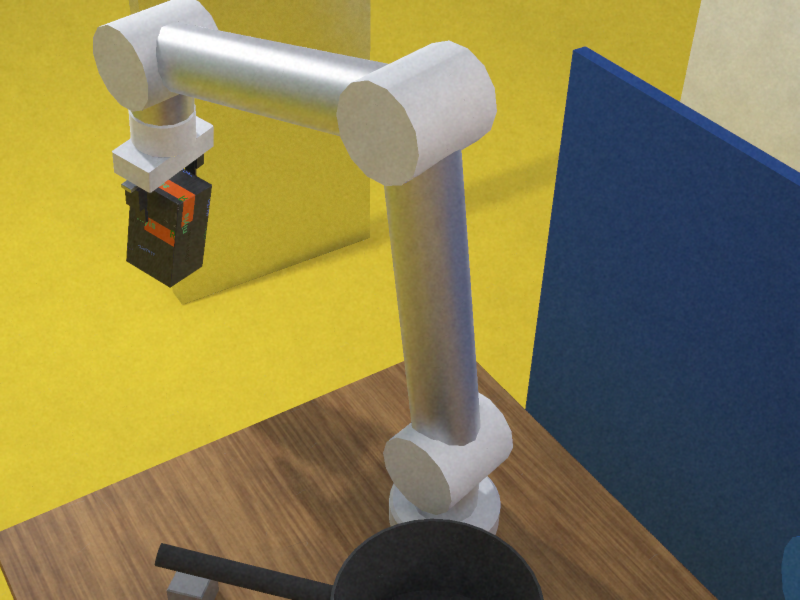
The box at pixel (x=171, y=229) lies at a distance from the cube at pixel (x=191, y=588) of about forty-four centimetres.
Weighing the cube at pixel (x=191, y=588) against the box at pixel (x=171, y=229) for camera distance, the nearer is the cube.
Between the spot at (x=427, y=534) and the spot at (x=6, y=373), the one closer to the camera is the spot at (x=427, y=534).
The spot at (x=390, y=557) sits one hundred seven centimetres from the camera.
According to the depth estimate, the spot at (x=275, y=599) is one hundred eleven centimetres from the camera.
